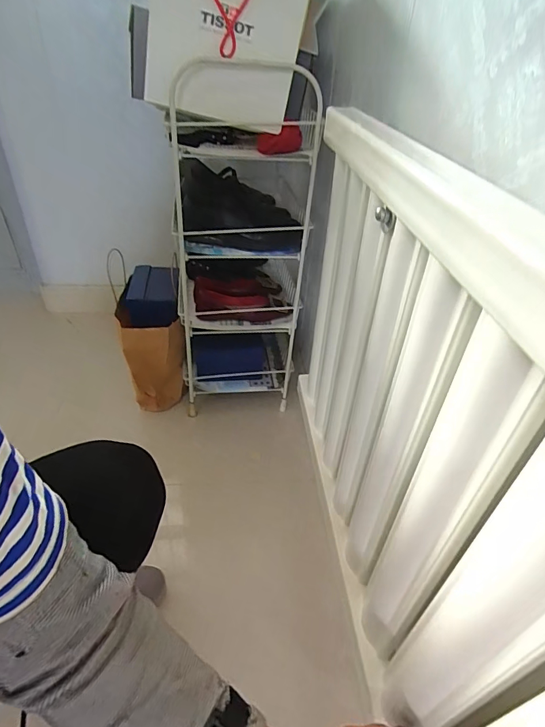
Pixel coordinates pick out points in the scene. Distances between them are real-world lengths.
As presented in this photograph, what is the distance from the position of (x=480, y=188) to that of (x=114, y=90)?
1.184 metres

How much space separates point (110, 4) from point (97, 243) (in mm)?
697

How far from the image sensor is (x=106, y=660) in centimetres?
30.6

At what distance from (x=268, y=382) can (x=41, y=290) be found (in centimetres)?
91.7

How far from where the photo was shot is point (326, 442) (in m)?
0.737

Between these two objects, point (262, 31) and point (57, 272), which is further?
point (57, 272)

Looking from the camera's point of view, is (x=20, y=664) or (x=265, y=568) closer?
(x=20, y=664)

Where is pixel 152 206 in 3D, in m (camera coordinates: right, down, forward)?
(-0.394, -0.515, 1.350)

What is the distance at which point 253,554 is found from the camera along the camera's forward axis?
92.2cm

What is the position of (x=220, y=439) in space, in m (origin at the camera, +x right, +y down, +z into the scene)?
(-0.144, 0.213, 1.149)

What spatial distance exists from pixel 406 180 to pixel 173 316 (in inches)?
30.21

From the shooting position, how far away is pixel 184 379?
1126 mm

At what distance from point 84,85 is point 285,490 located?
4.024 feet

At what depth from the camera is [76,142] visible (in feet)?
4.186

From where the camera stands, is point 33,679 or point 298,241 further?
point 298,241

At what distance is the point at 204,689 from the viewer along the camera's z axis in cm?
31.8

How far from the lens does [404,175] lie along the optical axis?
329 mm

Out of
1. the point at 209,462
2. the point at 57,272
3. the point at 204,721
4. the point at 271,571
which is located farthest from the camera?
the point at 57,272

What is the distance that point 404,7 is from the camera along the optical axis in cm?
51.6

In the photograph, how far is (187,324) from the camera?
1.011 meters

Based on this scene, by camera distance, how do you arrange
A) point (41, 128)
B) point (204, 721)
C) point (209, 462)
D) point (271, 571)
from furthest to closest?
point (41, 128) → point (209, 462) → point (271, 571) → point (204, 721)

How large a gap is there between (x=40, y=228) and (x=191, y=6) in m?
1.021

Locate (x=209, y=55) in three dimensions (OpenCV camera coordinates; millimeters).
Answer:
(-106, -516, 690)
